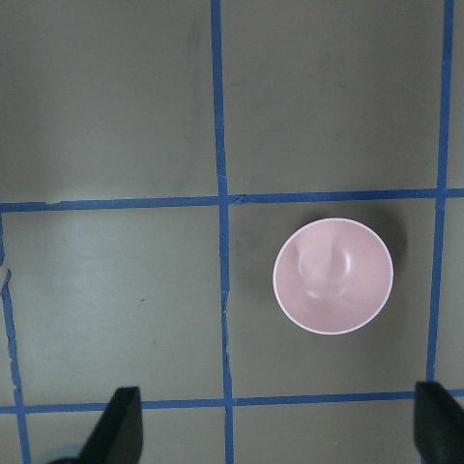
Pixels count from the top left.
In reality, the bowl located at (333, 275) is 0.118 metres wide.
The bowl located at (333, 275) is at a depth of 0.494 metres.
